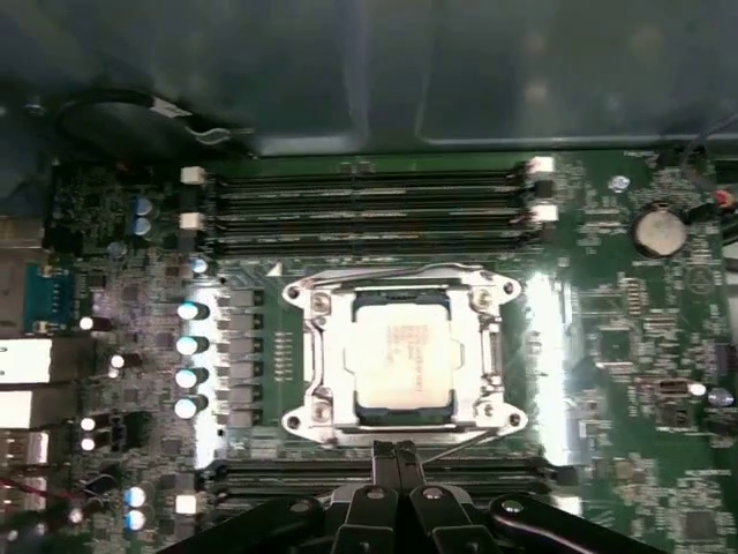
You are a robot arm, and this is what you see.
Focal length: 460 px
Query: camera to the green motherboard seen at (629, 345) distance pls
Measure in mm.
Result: 196mm
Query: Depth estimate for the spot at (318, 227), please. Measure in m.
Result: 0.203m
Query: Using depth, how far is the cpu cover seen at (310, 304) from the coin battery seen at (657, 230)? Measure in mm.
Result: 153mm
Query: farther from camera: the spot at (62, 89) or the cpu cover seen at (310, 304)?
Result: the cpu cover seen at (310, 304)
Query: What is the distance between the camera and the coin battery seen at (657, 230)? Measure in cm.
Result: 19.5cm
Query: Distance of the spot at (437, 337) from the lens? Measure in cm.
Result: 19.0cm
